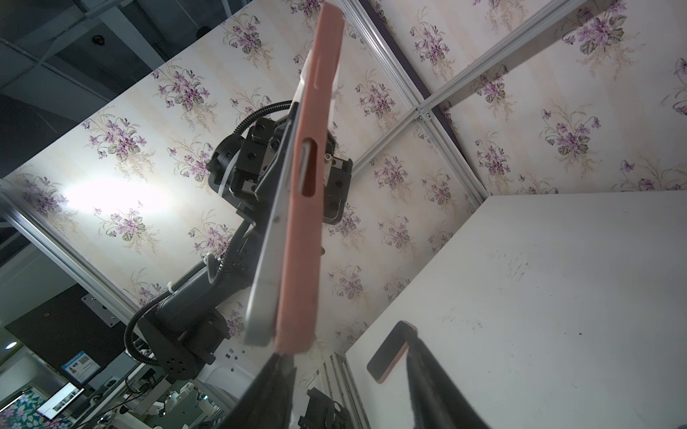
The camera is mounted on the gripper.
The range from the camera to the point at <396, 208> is 85 cm.
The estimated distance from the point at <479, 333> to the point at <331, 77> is 56 cm.
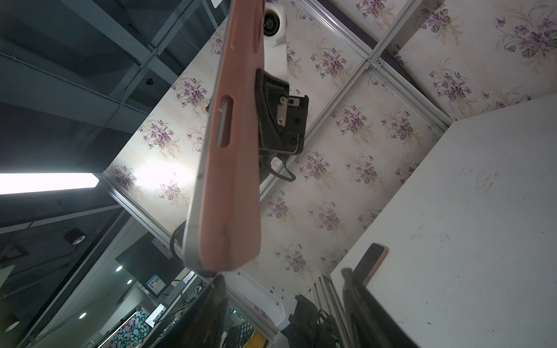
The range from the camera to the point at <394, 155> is 79 cm.
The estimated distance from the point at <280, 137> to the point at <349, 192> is 66 cm.
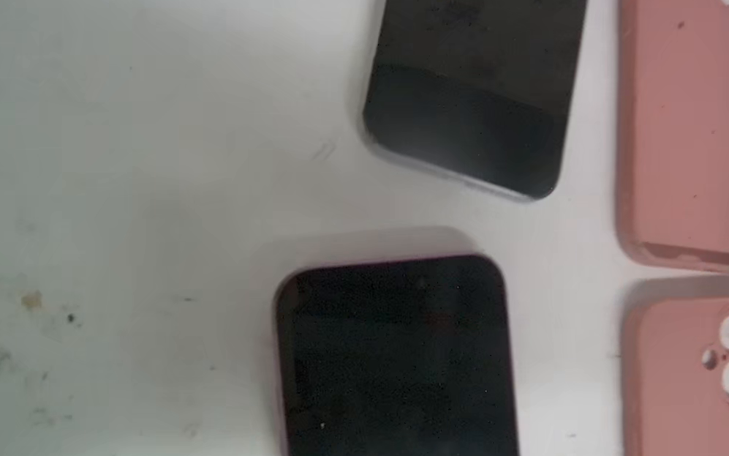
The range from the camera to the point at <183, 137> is 15 cm.
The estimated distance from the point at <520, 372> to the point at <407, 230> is 6 cm.
